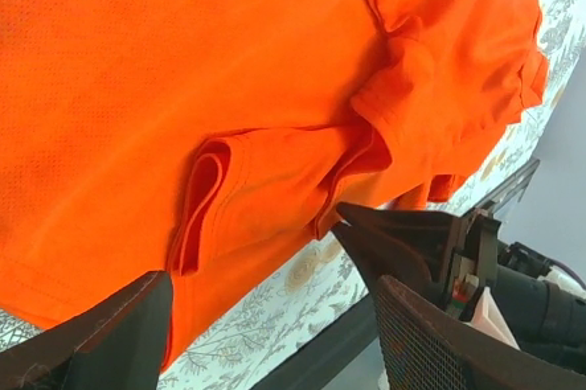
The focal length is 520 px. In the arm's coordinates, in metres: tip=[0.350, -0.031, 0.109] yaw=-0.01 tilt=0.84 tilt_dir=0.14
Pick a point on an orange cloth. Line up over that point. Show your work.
Orange cloth: at (114, 91)
Going straight down, the gripper lands at: (90, 157)
Offset right in the image: about 0.017 m
Offset up in the image: about 0.020 m
Image right, in the arm's axes = (cos(yaw), sin(yaw)) = (cos(-0.01), sin(-0.01)) = (1.000, -0.010)
Image up, in the arm's axes = (-sin(yaw), cos(yaw)) = (0.010, 1.000)
Move = offset right * image right + offset up * image up = 0.017 * (1.000, -0.010) + 0.020 * (0.010, 1.000) = (0.017, 0.020) m
Goal = tip + move = (0.350, -0.031) + (0.017, 0.020) = (0.367, -0.011) m
Distance to move = sqrt(0.017^2 + 0.020^2) = 0.026 m
Lined up before the move (within 0.02 m)? 0.026 >= 0.02, so no
